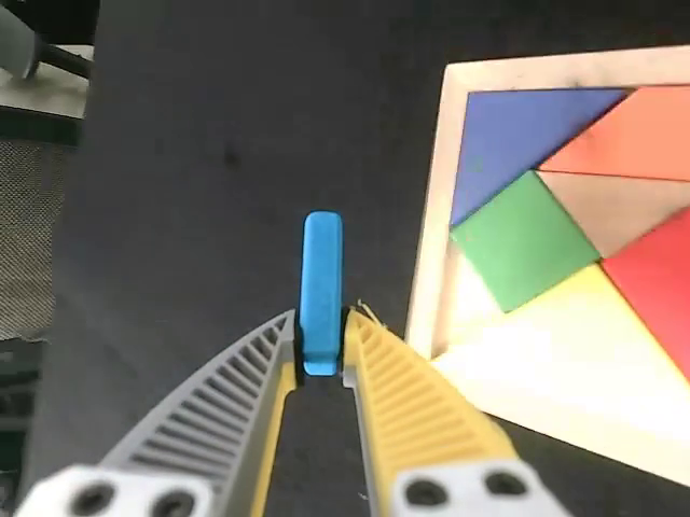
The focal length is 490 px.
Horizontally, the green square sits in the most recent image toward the right.
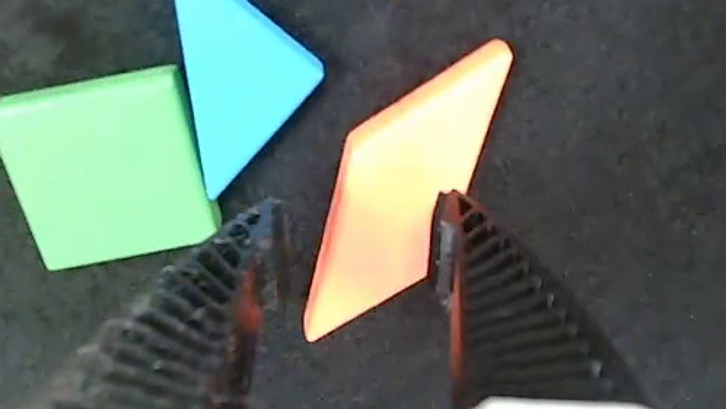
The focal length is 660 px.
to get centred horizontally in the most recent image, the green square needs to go right.
